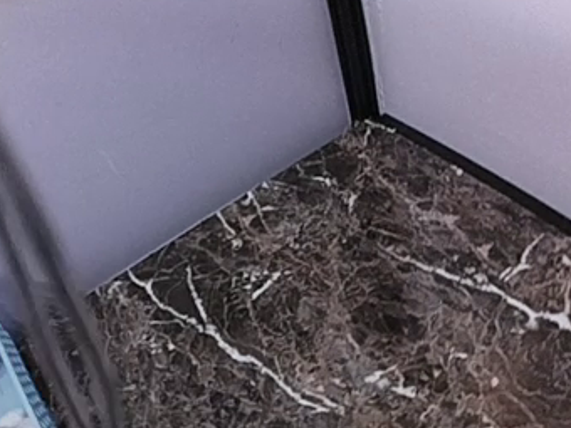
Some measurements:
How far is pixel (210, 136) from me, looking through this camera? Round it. around 66 cm
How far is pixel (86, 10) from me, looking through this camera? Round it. around 50 cm
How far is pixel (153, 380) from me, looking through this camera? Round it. around 49 cm
